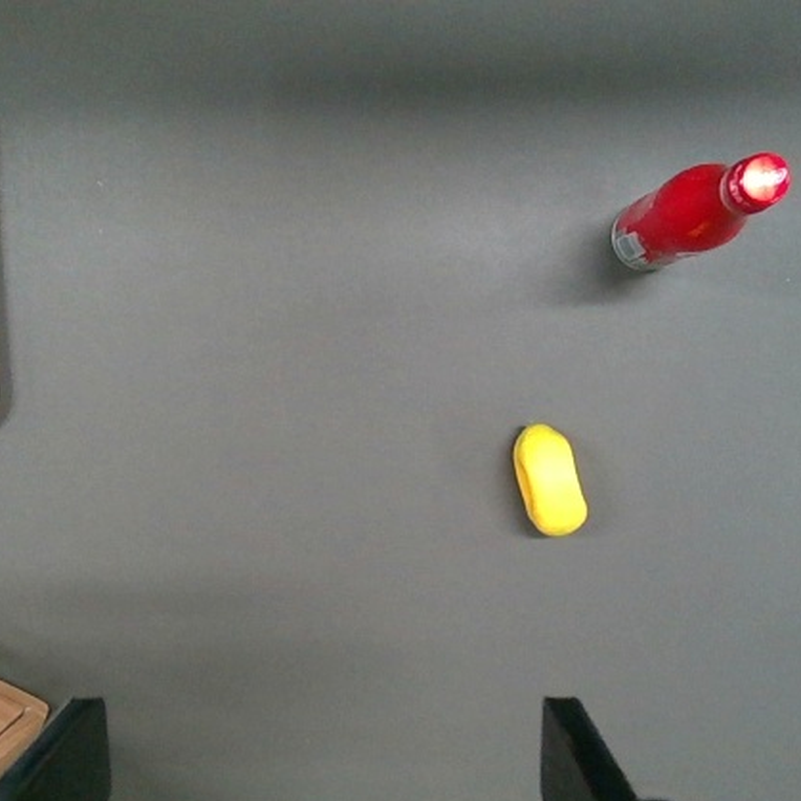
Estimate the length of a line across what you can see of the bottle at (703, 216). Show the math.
True size ≈ 4.8 cm
Edges: (686, 169), (714, 246)
Size in the image = sqrt((714 - 686)^2 + (246 - 169)^2) = 82 px
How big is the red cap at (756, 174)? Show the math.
True size ≈ 2.9 cm
Edges: (756, 153), (756, 213)
Size in the image = 213 - 153 = 60 px
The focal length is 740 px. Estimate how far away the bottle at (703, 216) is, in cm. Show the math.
Distance = focal length * true size / size in the image = 740 * 4.8 / 82 = 43.3 cm
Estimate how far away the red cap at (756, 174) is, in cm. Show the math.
Distance = focal length * true size / size in the image = 740 * 2.9 / 60 = 35.8 cm
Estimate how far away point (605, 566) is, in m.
0.585
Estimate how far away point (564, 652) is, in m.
0.596
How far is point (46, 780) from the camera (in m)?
0.116
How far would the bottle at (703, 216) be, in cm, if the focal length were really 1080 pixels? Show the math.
Distance = focal length * true size / size in the image = 1080 * 4.8 / 82 = 63.2 cm
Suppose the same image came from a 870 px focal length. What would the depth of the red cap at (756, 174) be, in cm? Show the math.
Distance = focal length * true size / size in the image = 870 * 2.9 / 60 = 42.0 cm
